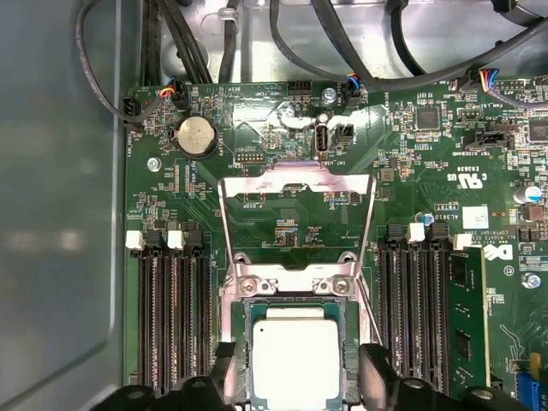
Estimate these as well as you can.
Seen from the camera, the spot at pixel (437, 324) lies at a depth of one hundred sixty-eight millimetres.
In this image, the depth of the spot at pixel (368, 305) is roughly one hundred seventy-two millimetres.
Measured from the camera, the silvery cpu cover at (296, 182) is one hundred seventy-nine millimetres away.
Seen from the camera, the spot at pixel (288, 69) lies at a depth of one hundred ninety-seven millimetres.
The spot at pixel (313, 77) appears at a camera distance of one hundred ninety-three millimetres.
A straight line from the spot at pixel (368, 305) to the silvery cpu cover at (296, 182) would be seventy-three millimetres long.
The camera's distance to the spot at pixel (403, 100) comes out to one hundred eighty millimetres.
